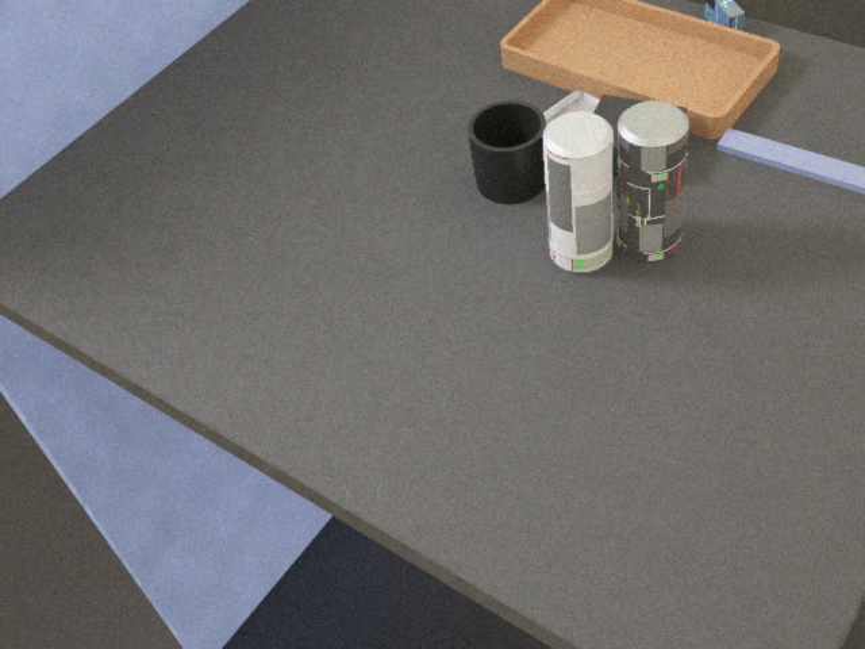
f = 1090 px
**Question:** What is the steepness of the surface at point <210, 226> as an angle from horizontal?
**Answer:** Around 0°

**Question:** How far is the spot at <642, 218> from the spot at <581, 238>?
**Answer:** Around 0.05 meters

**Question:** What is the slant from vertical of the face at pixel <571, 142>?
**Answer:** Around 89°

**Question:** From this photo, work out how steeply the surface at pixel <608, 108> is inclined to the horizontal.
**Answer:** Around 0°

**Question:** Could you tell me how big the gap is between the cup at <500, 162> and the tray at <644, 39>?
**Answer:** Around 0.10 meters

